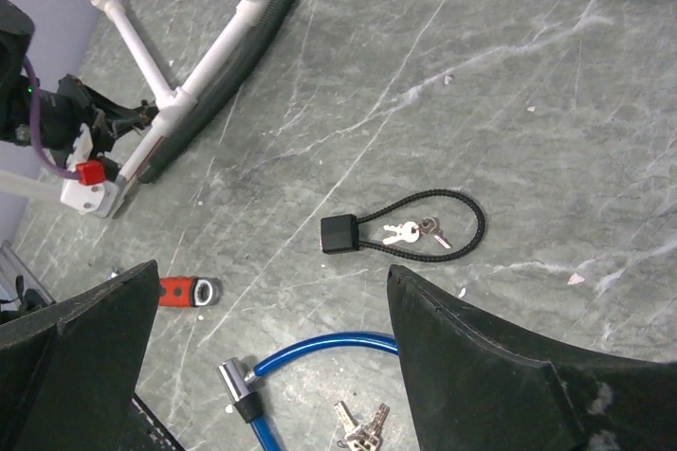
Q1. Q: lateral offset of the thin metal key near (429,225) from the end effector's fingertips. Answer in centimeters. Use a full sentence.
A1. Laterally, the thin metal key near (429,225) lies away from the gripper tips by 12.4 cm to the right.

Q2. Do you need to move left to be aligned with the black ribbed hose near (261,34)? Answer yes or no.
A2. Yes

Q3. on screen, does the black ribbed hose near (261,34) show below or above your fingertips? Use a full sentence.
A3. In the picture, the black ribbed hose near (261,34) is above the fingertips.

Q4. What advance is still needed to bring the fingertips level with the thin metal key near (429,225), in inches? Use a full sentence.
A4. Only counting the approach direction, the thin metal key near (429,225) is forward of the fingertip plane by 5.4 in.

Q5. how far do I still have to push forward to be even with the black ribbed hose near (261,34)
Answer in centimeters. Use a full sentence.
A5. The black ribbed hose near (261,34) lies ahead of the gripper tips, along the gripper axis, by 41.6 cm.

